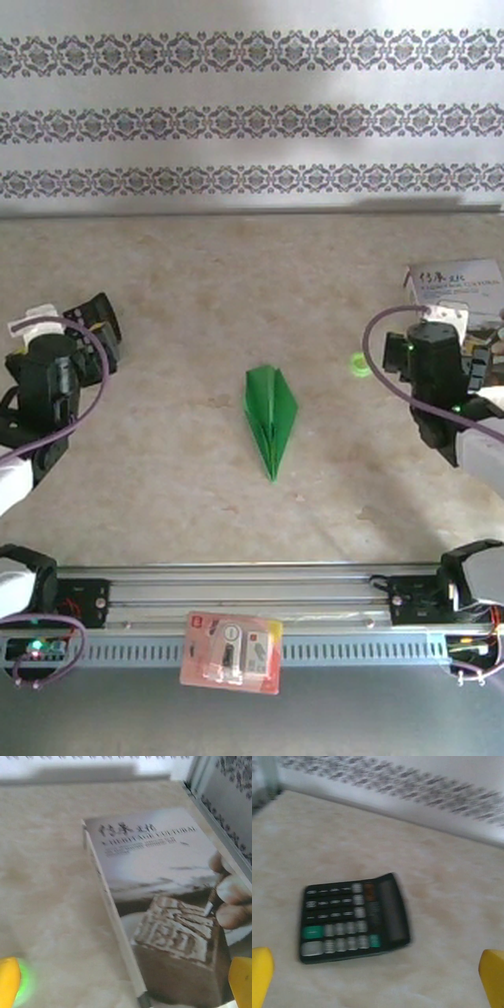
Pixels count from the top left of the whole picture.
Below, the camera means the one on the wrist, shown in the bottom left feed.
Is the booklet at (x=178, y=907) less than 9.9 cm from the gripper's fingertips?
no
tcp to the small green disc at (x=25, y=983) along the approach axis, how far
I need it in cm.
8.0 cm
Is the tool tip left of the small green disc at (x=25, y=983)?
no
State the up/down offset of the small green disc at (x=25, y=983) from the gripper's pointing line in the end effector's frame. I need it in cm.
down: 10.5 cm
